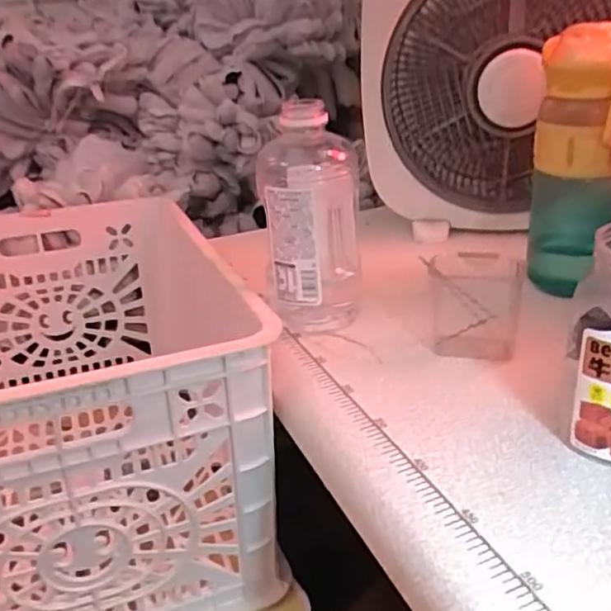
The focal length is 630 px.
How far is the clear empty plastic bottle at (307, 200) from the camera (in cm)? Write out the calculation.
Edge pixels: (303, 98), (313, 331)
Actual size ≈ 20.9 cm
Size in the image = √((313 − 303)² + (331 − 98)²) = 233 px
Depth = focal length × actual size ÷ size in the image = 630 × 20.9 ÷ 233 = 56.5 cm
